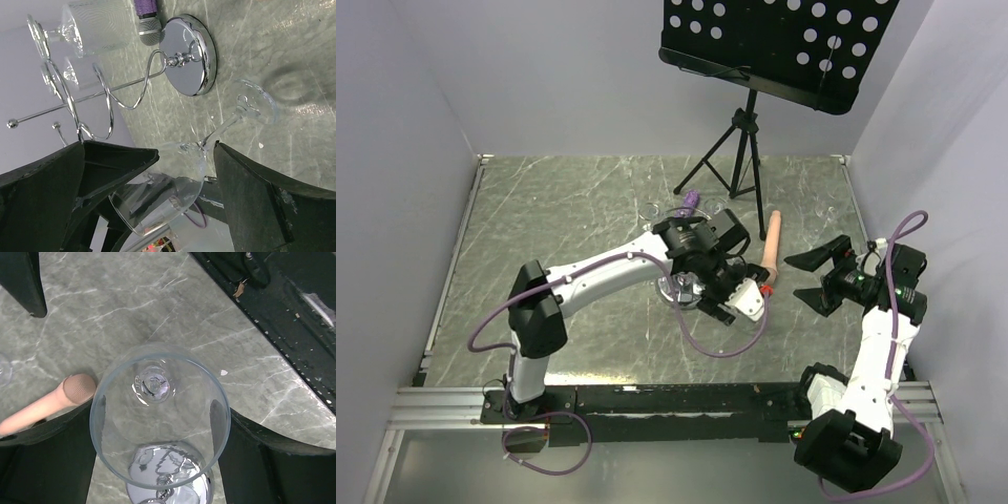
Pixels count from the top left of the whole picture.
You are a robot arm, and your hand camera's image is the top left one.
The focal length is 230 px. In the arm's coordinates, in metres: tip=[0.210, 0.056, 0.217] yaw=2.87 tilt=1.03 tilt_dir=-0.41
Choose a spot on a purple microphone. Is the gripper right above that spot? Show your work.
Purple microphone: pixel (144, 4)
Where the gripper would land: (328, 63)
Error right in the image ≈ -0.311 m
Error up in the image ≈ -0.016 m (measured parallel to the ground, though from here the point appears above the landing spot)
Image right, in the arm's axes = (cos(yaw), sin(yaw)) = (cos(2.87), sin(2.87)) = (-0.963, 0.268)
Image up, in the arm's axes = (-sin(yaw), cos(yaw)) = (-0.268, -0.963)
Move = error right × image right + error up × image up = -0.311 × (-0.963, 0.268) + (-0.016) × (-0.268, -0.963) = (0.304, -0.068) m
Target = tip + move = (0.210, 0.056) + (0.304, -0.068) = (0.514, -0.012) m
Distance to move = √(0.304² + (-0.068)²) = 0.312 m
Lined up (within 0.02 m)? 0.312 ≥ 0.02, so no
